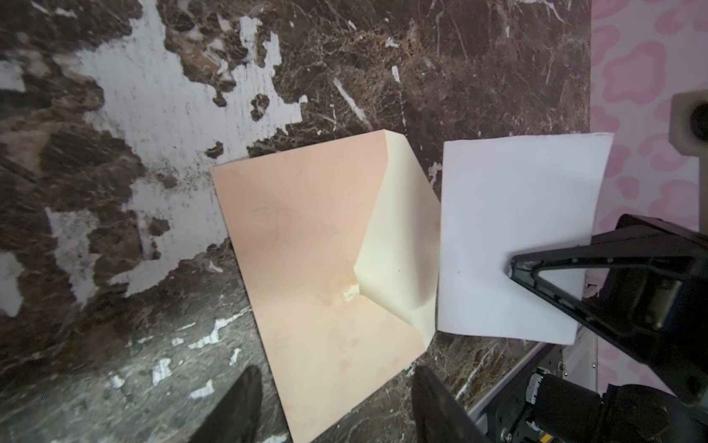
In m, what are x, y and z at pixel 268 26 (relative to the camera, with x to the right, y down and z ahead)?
(-0.047, -0.099, 0.150)

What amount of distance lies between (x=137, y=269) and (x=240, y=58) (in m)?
0.11

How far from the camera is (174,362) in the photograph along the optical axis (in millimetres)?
129

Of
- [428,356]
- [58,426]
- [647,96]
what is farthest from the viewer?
[647,96]

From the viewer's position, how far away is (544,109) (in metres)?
0.39

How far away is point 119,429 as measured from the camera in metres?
0.12

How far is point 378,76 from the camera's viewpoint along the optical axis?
0.20 meters

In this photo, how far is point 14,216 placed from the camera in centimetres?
9.4

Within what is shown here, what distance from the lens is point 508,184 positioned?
0.588 ft

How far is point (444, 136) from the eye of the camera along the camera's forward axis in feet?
0.82

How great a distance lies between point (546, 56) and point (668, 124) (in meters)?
0.28

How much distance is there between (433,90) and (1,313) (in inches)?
10.80

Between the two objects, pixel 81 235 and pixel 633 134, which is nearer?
pixel 81 235

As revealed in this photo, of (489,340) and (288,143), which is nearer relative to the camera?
(288,143)

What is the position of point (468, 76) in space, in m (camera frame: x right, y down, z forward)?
(0.105, -0.126, 0.270)

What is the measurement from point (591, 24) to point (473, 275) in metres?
0.60

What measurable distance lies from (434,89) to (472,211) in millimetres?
111

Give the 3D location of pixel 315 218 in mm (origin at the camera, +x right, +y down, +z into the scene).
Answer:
(-24, -2, 171)

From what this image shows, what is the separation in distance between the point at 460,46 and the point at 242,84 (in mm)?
210

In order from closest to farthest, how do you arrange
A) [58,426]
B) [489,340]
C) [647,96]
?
[58,426], [489,340], [647,96]

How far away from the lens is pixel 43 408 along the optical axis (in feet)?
0.33

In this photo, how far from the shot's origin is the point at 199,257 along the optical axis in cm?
13.4

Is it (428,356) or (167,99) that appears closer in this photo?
(167,99)
